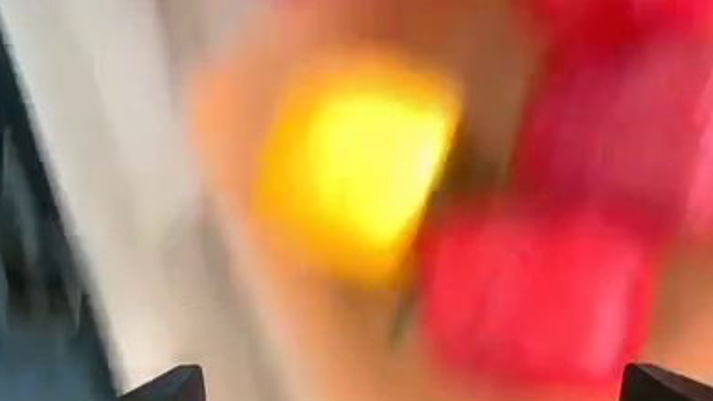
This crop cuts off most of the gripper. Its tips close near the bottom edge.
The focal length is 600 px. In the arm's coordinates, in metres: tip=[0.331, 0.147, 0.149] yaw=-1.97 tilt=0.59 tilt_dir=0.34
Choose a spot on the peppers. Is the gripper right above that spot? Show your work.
Peppers: pixel (543, 297)
Going straight down, the gripper lands at: (515, 364)
Gap right in the image ≈ 0.009 m
Gap up in the image ≈ 0.021 m
Image right, in the arm's axes = (cos(yaw), sin(yaw)) = (cos(-1.97), sin(-1.97)) = (-0.389, -0.921)
Image up, in the arm's axes = (-sin(yaw), cos(yaw)) = (0.921, -0.389)
Move = gap right * image right + gap up * image up = 0.009 * (-0.389, -0.921) + 0.021 * (0.921, -0.389) = (0.016, -0.016) m
Target = tip + move = (0.331, 0.147) + (0.016, -0.016) = (0.347, 0.131) m
Distance to move = sqrt(0.016^2 + (-0.016)^2) = 0.023 m
Lined up (within 0.02 m)? 0.023 >= 0.02, so no
